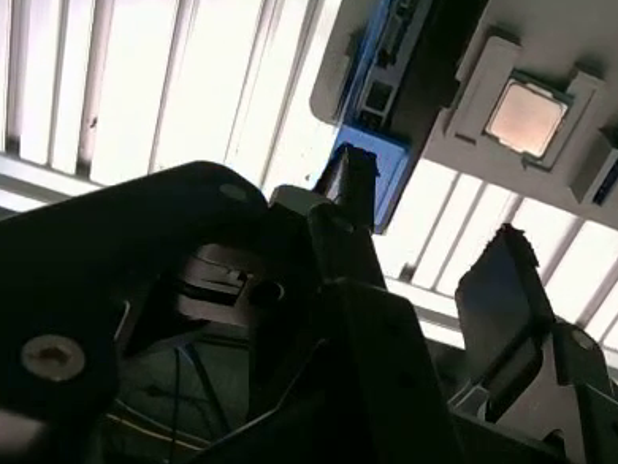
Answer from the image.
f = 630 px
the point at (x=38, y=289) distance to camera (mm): 76
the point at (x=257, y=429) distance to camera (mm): 74
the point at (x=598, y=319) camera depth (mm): 385
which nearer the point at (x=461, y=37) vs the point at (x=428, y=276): point at (x=461, y=37)
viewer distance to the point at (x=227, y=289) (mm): 105
